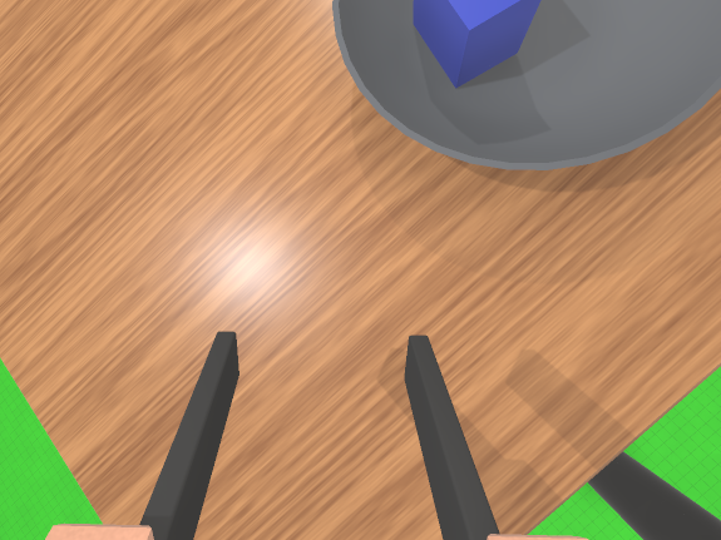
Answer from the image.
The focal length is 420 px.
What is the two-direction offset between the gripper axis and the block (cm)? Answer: 5.9 centimetres right / 10.5 centimetres up.
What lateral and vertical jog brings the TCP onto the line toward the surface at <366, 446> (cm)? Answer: 2.1 centimetres right / 8.6 centimetres down.
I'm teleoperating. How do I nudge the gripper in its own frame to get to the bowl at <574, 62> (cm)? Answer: 12.0 centimetres right / 8.3 centimetres up / 11.6 centimetres forward.
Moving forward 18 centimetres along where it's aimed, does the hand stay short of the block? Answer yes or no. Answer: No.
